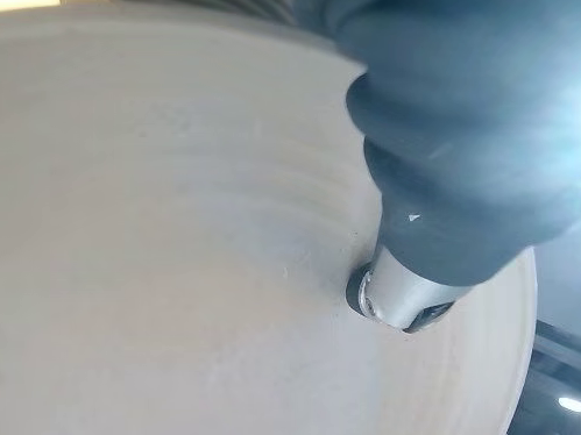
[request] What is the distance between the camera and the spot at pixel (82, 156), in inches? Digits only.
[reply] 4.3
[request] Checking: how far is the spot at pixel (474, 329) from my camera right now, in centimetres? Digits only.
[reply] 14.7
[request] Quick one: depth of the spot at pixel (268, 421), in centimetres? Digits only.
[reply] 13.0
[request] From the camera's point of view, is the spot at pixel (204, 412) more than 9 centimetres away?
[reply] Yes
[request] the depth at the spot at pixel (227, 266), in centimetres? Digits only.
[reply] 12.2
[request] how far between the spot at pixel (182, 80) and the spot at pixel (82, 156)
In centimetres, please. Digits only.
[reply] 3.8
